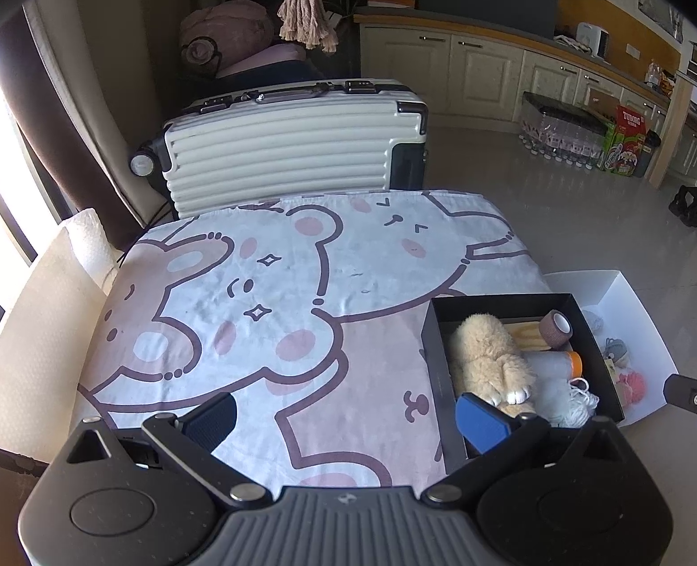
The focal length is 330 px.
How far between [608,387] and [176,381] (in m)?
0.513

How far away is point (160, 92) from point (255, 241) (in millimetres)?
542

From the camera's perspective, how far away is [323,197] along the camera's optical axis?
0.595 meters

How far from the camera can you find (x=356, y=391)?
352 mm

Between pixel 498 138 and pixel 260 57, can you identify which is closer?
pixel 260 57

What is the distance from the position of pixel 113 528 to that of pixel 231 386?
0.344 meters

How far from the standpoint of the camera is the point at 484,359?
0.971ft

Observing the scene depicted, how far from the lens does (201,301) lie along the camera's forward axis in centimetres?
44.9

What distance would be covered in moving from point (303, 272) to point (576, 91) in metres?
1.678

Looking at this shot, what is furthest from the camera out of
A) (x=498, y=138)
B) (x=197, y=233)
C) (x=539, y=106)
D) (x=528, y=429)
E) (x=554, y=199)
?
(x=498, y=138)

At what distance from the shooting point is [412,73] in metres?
1.168

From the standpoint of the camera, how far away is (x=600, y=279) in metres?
0.586

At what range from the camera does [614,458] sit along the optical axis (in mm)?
60

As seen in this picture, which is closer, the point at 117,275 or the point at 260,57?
the point at 117,275

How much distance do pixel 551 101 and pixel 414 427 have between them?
1533 mm

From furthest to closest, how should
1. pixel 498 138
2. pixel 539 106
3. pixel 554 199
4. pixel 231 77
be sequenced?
pixel 498 138 → pixel 539 106 → pixel 554 199 → pixel 231 77

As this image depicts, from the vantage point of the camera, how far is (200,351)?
0.392 meters

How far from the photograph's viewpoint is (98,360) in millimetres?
393

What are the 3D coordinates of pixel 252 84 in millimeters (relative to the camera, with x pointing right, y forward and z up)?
(-210, 631, 453)

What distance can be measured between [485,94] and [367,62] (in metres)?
0.542

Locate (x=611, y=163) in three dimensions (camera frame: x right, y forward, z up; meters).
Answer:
(1.283, 1.182, 0.632)

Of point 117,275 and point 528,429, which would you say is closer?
point 528,429

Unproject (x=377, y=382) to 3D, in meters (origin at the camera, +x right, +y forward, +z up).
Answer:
(0.032, 0.359, -0.111)
